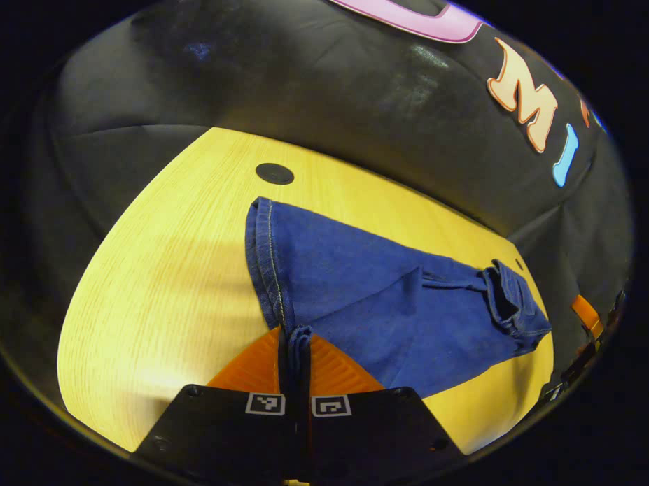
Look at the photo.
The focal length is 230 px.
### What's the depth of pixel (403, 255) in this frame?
0.277m

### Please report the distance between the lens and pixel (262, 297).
0.170m

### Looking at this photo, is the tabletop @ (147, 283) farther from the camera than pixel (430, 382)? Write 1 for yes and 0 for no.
0

